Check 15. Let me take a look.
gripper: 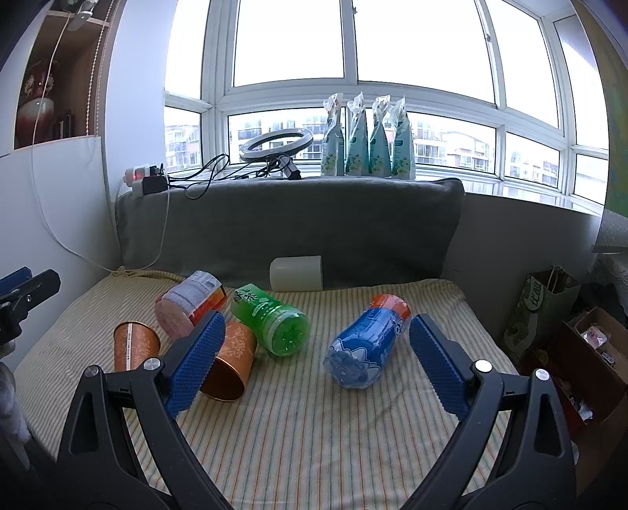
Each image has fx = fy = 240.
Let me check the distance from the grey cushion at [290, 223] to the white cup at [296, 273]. The actual distance between the grey cushion at [290, 223] and the white cup at [296, 273] is close to 9.7 cm.
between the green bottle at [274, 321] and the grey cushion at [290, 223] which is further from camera Of the green bottle at [274, 321] and the grey cushion at [290, 223], the camera is farther from the grey cushion.
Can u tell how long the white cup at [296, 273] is A ruler laid along the white cup at [296, 273] would read about 9.7 cm.
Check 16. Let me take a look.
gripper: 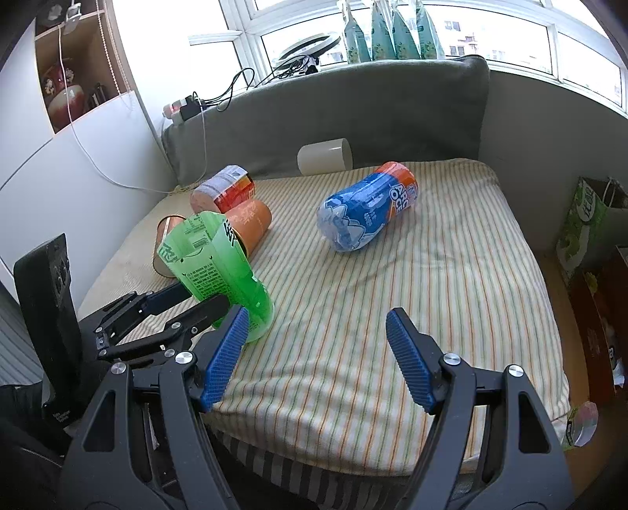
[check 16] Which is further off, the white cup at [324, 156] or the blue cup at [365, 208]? Comparing how far the white cup at [324, 156] and the blue cup at [365, 208] are from the camera, the farther is the white cup.
